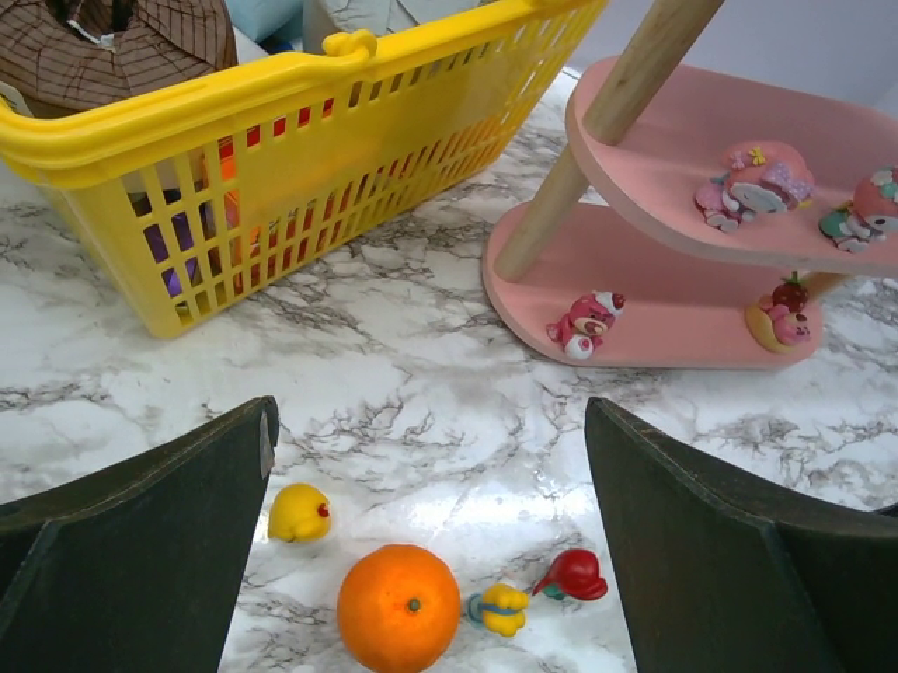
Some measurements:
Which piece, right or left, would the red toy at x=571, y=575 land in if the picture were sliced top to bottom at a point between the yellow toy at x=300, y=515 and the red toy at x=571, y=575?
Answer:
right
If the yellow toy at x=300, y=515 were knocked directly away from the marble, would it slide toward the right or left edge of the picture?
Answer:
left
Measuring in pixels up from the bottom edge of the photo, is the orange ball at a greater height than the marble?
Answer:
no
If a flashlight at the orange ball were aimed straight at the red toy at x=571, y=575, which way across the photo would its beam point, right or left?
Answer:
right
